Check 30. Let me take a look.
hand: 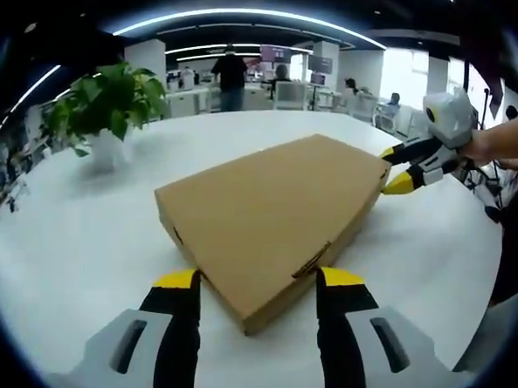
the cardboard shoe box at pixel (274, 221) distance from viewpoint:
5.2 inches
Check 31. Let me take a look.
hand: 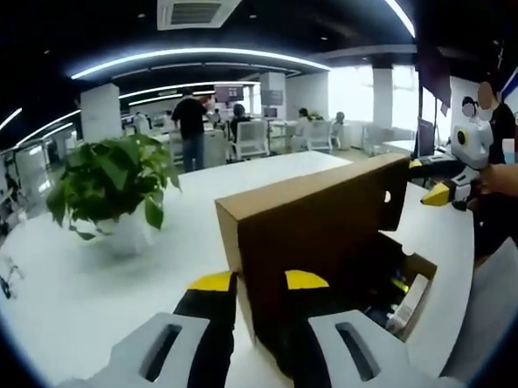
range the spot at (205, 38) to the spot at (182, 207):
156.3 inches
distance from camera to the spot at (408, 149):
62.7 inches
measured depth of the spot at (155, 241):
17.1 inches
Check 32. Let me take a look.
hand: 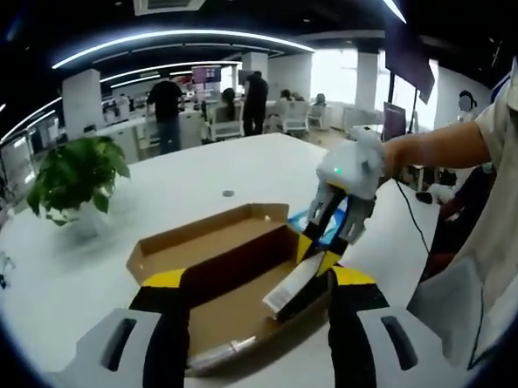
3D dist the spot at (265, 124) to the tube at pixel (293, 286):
141.5 inches
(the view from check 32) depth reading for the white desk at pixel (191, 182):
26.7 inches
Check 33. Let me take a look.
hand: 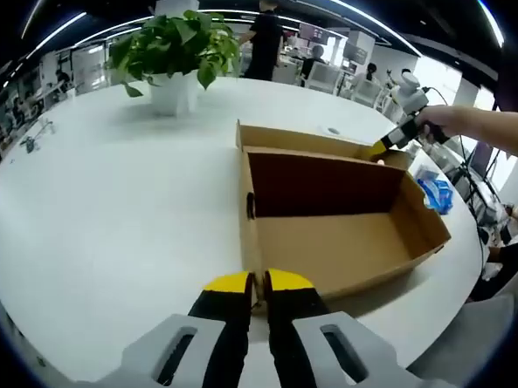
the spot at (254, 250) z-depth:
4.7 inches
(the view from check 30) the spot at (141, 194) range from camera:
12.5 inches
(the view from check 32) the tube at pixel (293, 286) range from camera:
9.0 inches
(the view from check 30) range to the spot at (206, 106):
111.1 inches
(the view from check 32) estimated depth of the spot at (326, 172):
7.4 inches
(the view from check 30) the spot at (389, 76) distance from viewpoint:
134.3 inches
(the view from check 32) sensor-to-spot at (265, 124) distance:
137.3 inches
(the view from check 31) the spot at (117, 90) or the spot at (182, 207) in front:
The spot at (182, 207)
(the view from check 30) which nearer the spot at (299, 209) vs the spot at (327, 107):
The spot at (299, 209)
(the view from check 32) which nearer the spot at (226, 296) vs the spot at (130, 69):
The spot at (226, 296)
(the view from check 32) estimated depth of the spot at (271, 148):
39.7 inches
